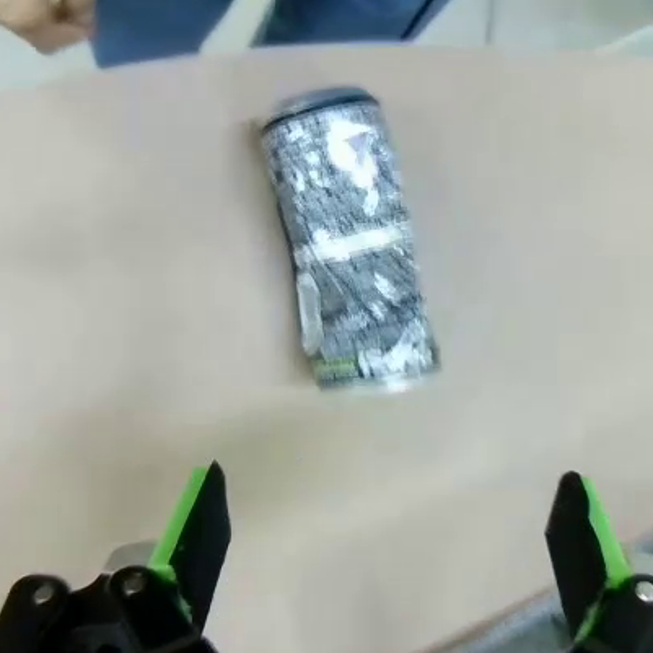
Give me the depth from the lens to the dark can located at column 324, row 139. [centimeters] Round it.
21cm
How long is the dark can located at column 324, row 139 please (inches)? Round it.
4in
